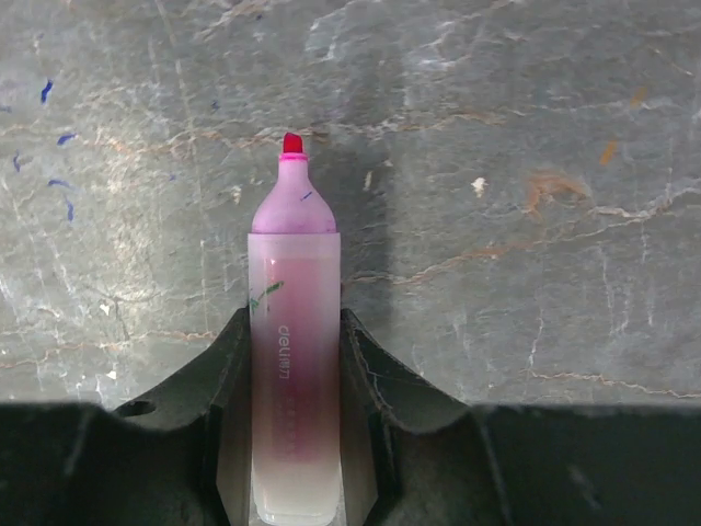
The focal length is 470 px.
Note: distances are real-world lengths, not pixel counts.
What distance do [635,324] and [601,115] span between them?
0.226 ft

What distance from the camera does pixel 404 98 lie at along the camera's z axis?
136mm

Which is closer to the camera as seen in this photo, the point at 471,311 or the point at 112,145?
the point at 112,145

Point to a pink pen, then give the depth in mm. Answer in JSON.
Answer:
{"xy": [294, 274], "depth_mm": 124}

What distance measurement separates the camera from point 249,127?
134mm

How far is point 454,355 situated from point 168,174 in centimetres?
10.8

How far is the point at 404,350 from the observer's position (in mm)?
158

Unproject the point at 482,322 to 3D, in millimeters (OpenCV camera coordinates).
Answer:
(42, 19, 158)

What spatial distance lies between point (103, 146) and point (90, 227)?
0.025 m

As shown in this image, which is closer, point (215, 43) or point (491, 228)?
point (215, 43)

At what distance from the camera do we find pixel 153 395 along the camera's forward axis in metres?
0.079

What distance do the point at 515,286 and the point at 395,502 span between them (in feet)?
0.352

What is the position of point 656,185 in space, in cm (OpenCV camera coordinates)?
(9.1, -2.3, 15.0)

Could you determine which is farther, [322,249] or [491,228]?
[491,228]

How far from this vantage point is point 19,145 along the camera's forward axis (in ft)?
0.422

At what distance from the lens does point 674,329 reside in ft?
0.541

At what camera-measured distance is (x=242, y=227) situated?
0.142m

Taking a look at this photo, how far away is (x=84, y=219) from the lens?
0.448ft
